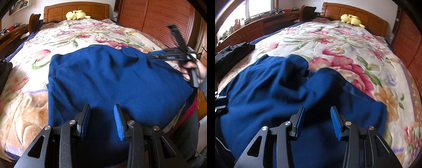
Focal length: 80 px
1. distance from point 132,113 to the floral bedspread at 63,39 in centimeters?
55.9 cm.
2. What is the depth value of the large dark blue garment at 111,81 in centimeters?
17.8 cm.
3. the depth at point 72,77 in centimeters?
17.3 cm.
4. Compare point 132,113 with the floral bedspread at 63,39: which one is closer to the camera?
Point 132,113.
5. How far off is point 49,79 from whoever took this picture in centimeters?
15.5 cm.
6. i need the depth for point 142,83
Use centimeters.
17.2 cm.
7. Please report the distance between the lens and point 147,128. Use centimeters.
6.9 cm.
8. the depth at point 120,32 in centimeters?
72.9 cm.
